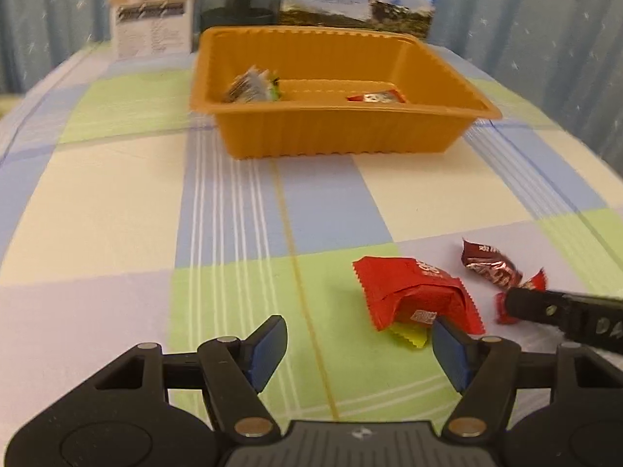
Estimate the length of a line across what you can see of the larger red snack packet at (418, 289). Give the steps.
Actual size ≈ 3.3 cm
Opposite edges: (417, 323), (420, 262)
Apparent size = sqrt((420 - 417)^2 + (323 - 262)^2) = 61 px
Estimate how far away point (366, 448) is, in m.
0.055
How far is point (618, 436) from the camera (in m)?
0.048
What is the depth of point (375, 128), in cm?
30.4
